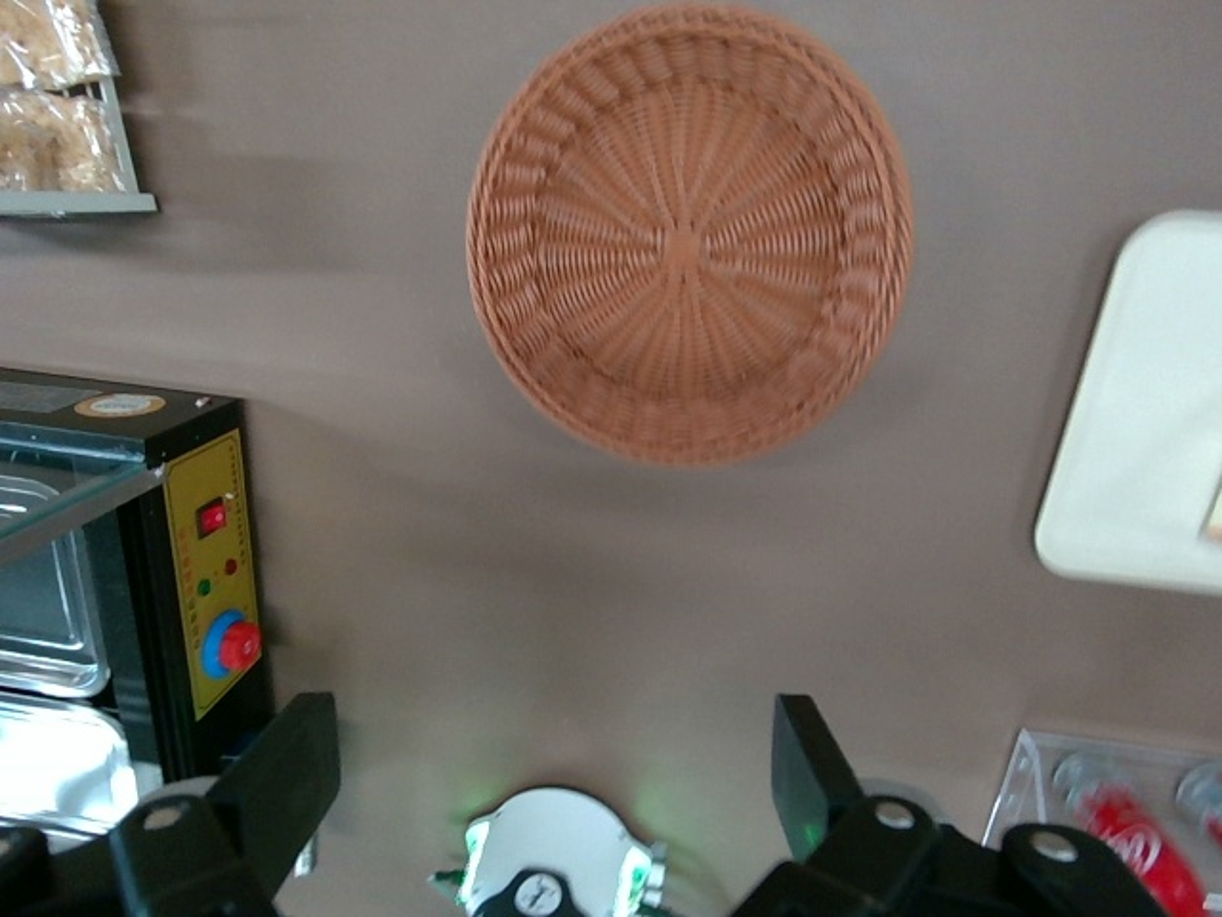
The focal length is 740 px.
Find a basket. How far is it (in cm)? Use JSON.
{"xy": [690, 220], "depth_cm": 52.6}
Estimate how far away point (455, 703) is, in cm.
70.9
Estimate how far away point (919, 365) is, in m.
0.548
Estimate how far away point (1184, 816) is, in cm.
61.8
